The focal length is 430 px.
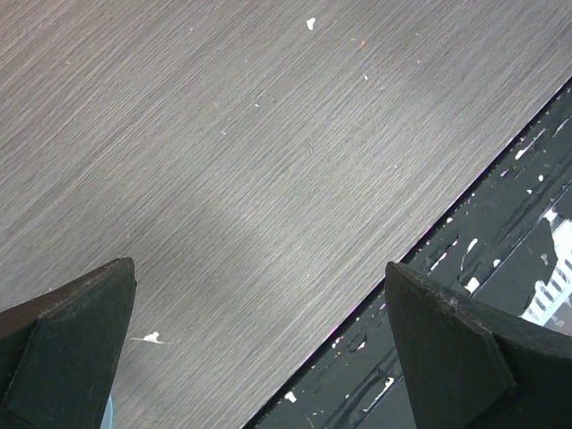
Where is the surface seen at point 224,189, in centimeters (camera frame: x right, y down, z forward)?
(-4.8, -2.0, 33.1)

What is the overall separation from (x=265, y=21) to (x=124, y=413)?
32.4cm

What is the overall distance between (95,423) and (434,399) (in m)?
0.090

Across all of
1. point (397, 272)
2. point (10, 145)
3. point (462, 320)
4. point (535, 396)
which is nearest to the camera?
point (535, 396)

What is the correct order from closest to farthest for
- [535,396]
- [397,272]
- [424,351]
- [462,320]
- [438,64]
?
[535,396] < [462,320] < [424,351] < [397,272] < [438,64]

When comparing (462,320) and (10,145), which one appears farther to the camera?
(10,145)

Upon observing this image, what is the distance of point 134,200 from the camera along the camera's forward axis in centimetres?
31.8

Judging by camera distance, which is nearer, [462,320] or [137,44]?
[462,320]

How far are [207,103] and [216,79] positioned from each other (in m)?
0.021

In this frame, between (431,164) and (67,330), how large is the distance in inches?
12.90

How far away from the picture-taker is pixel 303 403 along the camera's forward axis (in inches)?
13.24

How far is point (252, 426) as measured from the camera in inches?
13.00

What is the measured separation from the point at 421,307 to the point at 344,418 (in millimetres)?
265

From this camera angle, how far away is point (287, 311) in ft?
1.107

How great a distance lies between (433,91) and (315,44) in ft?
0.356

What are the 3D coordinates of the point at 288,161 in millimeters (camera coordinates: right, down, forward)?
(2, -42, 342)

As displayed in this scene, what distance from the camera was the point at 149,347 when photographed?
1.038 feet

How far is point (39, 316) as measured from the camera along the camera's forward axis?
0.290ft

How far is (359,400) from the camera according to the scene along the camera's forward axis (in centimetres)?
34.4

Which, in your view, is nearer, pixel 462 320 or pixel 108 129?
pixel 462 320

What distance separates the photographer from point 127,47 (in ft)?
1.053

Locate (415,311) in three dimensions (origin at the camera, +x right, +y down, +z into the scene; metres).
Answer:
(0.036, 0.027, 0.120)

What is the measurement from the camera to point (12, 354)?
0.074 m
